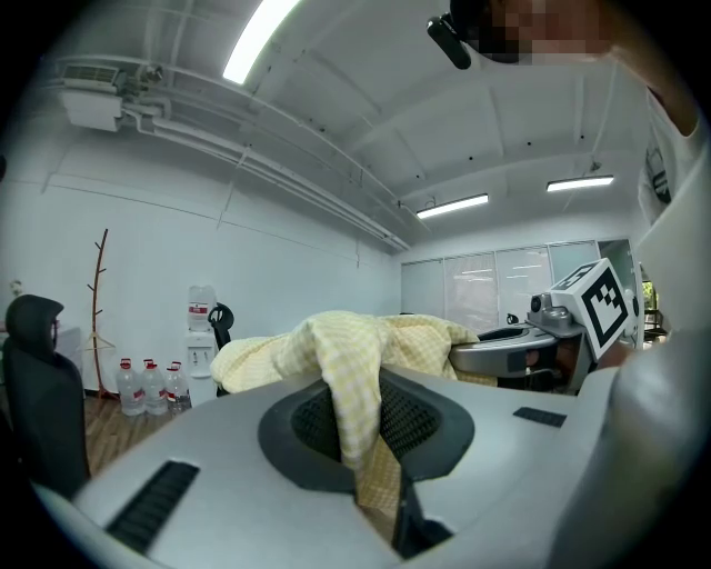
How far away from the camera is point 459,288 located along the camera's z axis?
3.12 meters

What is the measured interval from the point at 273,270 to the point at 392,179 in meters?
2.79

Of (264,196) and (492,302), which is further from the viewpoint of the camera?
(492,302)

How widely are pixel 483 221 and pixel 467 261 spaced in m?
0.94

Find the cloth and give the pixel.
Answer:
(353, 389)

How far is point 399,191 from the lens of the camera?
10.324ft

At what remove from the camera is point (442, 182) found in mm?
2549

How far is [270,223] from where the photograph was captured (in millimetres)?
2082

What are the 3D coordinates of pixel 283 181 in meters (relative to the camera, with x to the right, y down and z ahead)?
(-0.896, -1.243, 1.780)

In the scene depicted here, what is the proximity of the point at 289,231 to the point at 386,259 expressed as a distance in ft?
8.05

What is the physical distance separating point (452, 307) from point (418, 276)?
1.05 meters

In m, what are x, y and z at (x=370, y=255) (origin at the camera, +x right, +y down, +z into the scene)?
(0.295, -0.610, 3.621)

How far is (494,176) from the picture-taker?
7.294ft

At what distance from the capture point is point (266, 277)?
6.574 feet

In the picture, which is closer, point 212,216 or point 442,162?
point 212,216

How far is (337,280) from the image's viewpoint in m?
2.88

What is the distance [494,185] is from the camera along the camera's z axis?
242.0cm

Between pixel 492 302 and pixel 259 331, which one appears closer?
pixel 259 331
